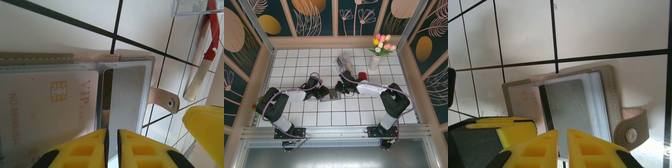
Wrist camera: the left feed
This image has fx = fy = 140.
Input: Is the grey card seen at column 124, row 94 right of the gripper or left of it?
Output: Right.
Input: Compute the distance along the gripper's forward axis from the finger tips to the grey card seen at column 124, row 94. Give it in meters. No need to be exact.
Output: About 0.04m.
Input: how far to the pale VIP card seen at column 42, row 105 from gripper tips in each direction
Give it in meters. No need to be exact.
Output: 0.04m left; 0.03m up; 0.01m back.
